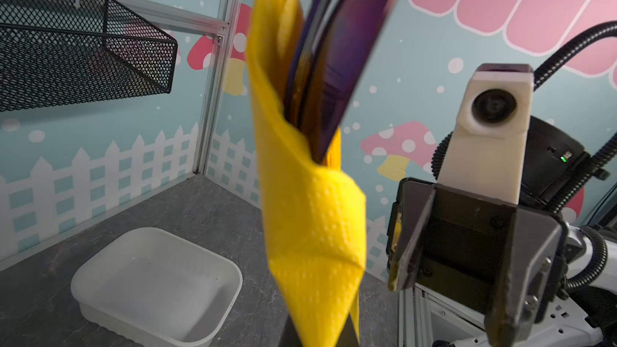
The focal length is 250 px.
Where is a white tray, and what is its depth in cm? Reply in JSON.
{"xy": [156, 287], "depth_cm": 47.9}
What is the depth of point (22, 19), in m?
0.335
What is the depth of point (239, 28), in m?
0.691
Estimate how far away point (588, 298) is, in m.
0.359
